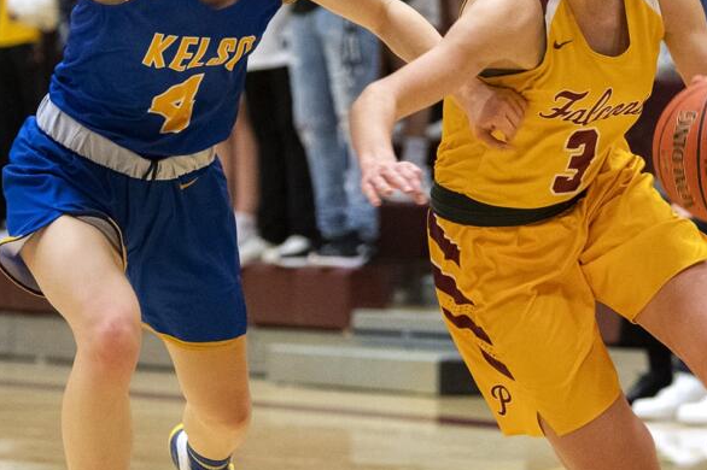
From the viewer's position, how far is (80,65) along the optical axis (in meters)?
8.32

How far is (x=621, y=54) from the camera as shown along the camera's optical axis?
8.39 m

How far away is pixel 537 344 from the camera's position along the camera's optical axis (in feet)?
28.2

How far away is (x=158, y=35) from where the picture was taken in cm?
815

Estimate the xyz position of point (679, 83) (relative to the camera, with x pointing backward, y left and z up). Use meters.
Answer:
(-17.96, -1.42, 0.66)

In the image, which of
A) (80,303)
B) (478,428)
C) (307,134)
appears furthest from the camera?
(307,134)

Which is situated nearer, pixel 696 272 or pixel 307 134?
pixel 696 272

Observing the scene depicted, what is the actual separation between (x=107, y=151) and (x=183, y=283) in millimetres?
324

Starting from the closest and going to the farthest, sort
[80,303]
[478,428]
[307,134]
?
1. [80,303]
2. [478,428]
3. [307,134]

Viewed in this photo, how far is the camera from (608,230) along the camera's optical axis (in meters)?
8.60

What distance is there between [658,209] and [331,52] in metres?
9.47

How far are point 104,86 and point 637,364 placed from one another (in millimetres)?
8770

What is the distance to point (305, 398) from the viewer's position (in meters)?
17.7

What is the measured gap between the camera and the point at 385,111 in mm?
7311

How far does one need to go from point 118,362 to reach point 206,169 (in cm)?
97

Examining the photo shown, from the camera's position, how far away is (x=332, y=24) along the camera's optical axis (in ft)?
59.2

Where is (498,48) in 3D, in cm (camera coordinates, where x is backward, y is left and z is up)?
(-803, -28, 36)

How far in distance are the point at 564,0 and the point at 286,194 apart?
1132cm

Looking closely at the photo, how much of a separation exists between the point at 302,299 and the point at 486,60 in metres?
11.6

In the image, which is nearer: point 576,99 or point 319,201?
point 576,99

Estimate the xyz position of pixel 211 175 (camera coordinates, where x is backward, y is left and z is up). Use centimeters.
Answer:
(-866, 30, 12)

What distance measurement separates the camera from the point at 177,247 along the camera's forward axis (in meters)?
8.46

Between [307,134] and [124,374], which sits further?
[307,134]
